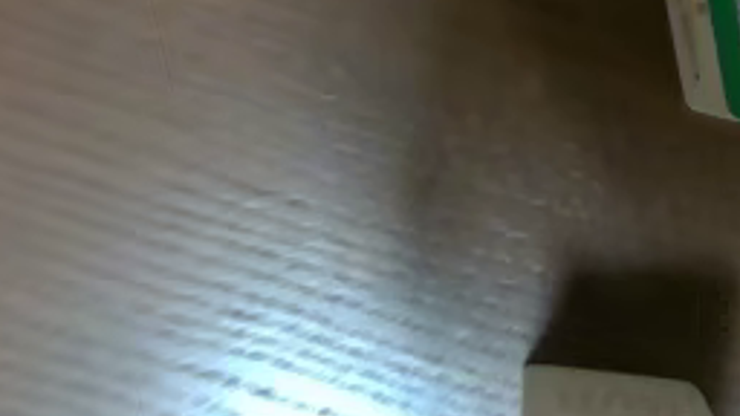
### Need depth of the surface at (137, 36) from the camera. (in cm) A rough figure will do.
About 16 centimetres from the camera.

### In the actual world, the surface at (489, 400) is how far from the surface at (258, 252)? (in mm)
Around 46 millimetres, point to point.

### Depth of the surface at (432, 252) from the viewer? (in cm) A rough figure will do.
Approximately 15 centimetres.

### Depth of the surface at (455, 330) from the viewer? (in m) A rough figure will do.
Roughly 0.16 metres.

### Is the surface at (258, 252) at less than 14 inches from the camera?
Yep.

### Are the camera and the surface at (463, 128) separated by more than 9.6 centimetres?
Yep.

